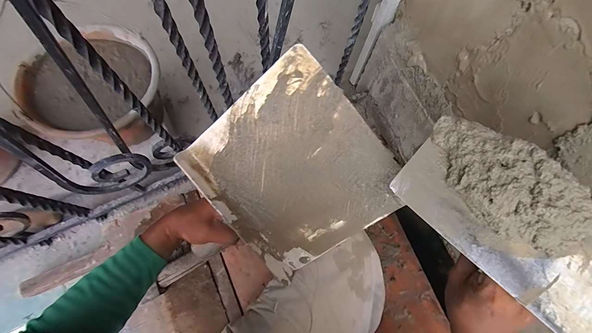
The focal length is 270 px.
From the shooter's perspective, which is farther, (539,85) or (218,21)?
(218,21)

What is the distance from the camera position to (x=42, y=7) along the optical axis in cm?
20.4

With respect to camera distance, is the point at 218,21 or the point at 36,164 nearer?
the point at 36,164

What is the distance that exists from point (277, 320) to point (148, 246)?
0.739ft

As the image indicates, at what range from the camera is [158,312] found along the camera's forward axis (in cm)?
52.3

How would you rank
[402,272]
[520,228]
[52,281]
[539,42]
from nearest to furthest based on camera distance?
[520,228], [539,42], [52,281], [402,272]

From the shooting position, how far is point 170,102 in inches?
31.29

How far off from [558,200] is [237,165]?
0.352m

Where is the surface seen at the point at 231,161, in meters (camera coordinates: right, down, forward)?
(-0.093, -0.008, 0.389)

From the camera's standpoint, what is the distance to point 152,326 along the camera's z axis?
1.698ft

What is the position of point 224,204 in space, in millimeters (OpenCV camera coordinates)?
(-102, 54, 385)

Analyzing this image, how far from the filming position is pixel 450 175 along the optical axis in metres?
0.278

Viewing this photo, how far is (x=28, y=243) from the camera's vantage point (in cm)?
51.6

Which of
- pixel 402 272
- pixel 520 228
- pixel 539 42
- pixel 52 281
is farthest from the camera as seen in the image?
pixel 402 272

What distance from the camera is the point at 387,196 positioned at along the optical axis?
1.162ft

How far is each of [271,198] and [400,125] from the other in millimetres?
376

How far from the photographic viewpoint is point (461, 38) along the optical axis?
42.1 centimetres

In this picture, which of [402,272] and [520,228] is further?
[402,272]

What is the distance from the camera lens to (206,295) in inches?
21.27

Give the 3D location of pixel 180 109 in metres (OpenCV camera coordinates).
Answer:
(-0.350, -0.171, 0.811)

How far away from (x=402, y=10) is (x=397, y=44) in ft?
0.199

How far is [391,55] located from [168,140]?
458 millimetres
